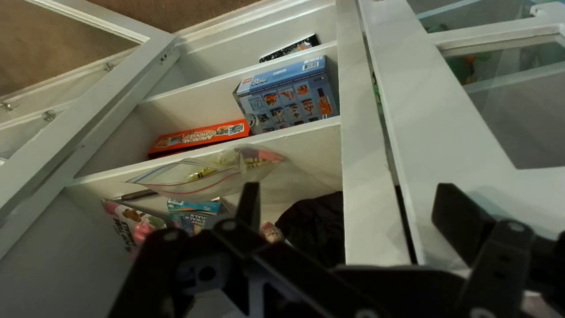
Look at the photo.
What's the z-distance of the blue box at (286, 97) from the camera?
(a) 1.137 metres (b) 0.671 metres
(b)
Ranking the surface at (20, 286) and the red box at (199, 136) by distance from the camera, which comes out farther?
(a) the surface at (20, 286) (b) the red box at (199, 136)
(b)
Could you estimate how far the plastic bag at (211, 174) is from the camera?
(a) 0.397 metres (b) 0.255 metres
(a)
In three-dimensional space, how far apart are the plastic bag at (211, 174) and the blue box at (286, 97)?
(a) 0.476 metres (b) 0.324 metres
(b)
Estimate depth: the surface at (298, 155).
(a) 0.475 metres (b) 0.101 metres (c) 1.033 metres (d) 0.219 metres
(a)
